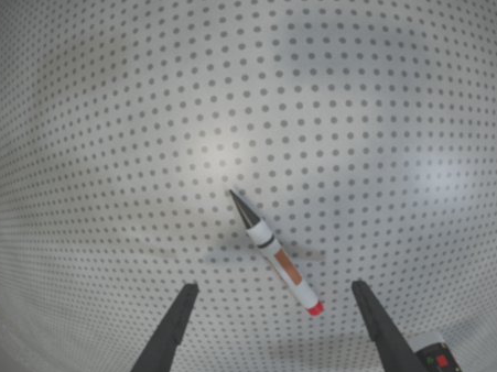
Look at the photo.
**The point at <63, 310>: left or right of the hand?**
left

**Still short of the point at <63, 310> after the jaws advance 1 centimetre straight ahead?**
Yep

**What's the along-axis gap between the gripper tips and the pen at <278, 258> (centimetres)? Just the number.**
1.1

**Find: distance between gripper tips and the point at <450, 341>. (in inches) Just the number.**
8.8

